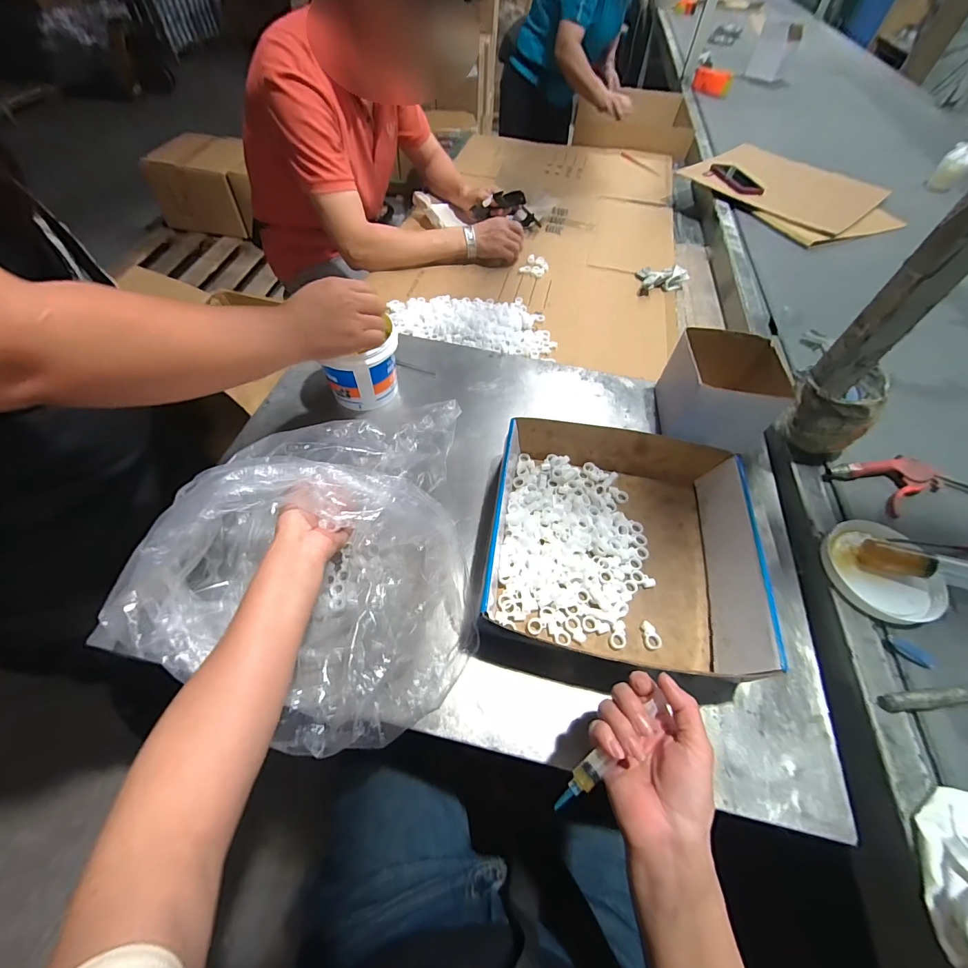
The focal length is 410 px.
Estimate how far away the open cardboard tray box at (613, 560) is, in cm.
49.3
